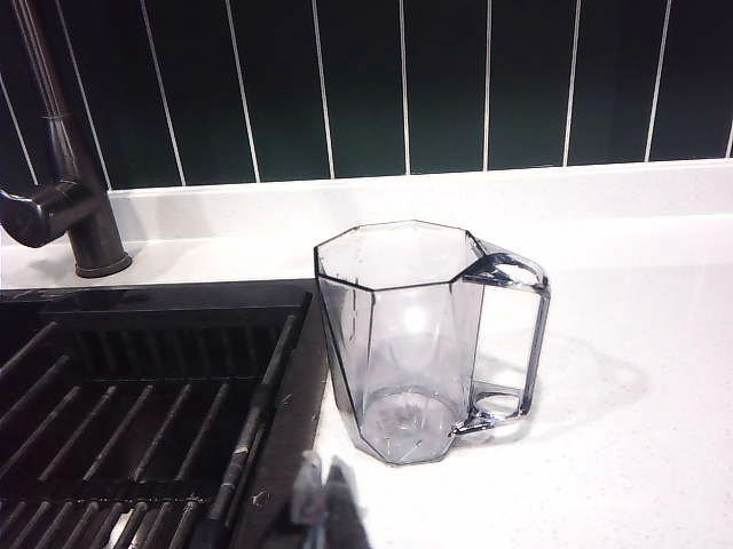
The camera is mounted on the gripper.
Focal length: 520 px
Ranking the spot at (226, 292) and the spot at (709, 124) by depth, the farther comes out as the spot at (709, 124).
The depth of the spot at (601, 249) is forty-seven centimetres.
The estimated depth of the spot at (456, 408) from the camera is twenty-five centimetres.
